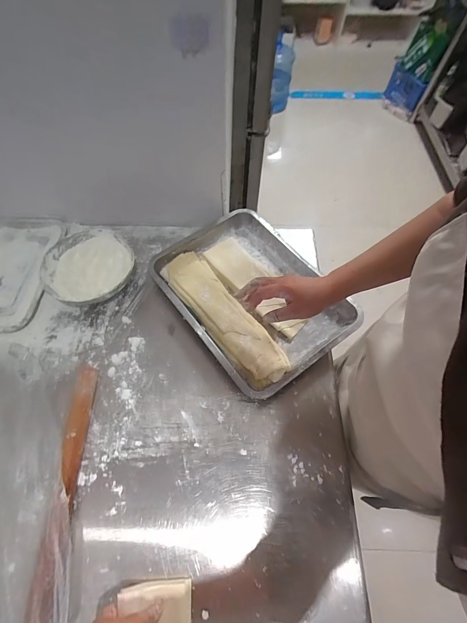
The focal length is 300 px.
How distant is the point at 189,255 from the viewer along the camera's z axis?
696 mm

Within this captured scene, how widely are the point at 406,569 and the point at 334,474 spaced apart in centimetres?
41.1

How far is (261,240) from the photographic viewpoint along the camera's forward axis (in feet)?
2.395

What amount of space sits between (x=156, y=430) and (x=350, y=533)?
1.121 feet

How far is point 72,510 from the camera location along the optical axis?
452 millimetres

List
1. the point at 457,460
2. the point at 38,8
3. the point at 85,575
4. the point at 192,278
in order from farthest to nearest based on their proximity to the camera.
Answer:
the point at 192,278
the point at 85,575
the point at 38,8
the point at 457,460

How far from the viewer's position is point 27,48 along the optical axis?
1.479ft

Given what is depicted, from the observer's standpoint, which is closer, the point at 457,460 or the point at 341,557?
the point at 457,460

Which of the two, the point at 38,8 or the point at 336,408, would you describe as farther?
the point at 336,408

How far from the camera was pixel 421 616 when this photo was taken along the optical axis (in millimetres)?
600

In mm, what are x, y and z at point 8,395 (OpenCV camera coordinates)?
(-395, 148, 518)

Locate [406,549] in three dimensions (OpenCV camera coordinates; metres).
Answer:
(0.390, 0.539, 0.679)

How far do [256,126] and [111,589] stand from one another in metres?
1.060

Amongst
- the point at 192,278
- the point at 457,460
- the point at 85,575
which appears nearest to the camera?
the point at 457,460

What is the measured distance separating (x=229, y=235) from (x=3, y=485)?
639mm

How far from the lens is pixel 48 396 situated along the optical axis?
1.785ft

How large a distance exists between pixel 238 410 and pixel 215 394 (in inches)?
2.03

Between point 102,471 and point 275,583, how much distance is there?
308 millimetres

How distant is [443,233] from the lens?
0.827 feet

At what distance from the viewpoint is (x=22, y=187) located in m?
0.754

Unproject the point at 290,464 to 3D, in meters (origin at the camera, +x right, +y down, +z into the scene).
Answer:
(0.094, 0.254, 0.498)

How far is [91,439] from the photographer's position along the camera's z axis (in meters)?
0.513

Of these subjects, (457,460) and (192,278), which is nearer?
(457,460)
